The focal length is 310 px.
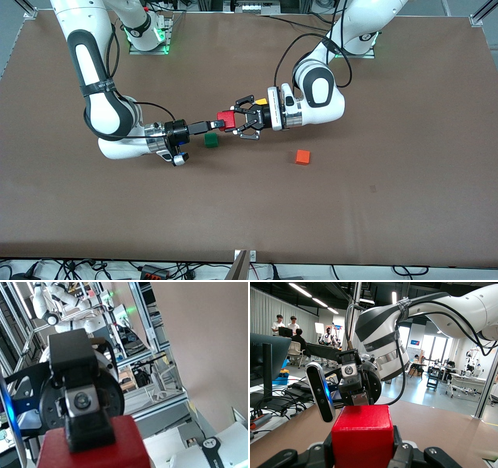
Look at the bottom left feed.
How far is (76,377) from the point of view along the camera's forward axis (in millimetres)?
173

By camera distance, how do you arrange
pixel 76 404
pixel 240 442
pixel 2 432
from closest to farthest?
1. pixel 76 404
2. pixel 2 432
3. pixel 240 442

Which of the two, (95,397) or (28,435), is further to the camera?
(28,435)

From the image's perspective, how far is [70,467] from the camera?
131 millimetres

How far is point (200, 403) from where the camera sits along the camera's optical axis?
138.9 centimetres

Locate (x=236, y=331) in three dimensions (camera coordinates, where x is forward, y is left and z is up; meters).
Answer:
(0.731, -0.262, 0.101)

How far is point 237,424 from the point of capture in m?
0.936

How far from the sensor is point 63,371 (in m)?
0.177

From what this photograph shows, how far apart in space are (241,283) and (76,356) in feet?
1.742

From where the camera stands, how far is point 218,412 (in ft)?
3.796

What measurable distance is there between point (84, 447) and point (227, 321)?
2.245 ft

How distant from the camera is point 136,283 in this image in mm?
2057

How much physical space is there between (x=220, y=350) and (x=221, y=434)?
0.252 meters

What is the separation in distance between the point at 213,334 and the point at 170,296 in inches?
13.06

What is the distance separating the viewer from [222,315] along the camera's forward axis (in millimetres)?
768

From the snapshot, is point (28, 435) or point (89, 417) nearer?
point (89, 417)

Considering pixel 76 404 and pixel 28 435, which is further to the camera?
pixel 28 435

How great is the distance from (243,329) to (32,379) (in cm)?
53.9

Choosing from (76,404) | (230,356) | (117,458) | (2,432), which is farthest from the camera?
(230,356)

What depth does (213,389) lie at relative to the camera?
3.604 feet

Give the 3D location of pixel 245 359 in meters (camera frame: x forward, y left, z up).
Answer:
(0.743, -0.286, 0.038)

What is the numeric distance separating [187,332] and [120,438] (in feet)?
3.391

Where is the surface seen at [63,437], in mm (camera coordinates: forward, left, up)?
(155, 30, -31)
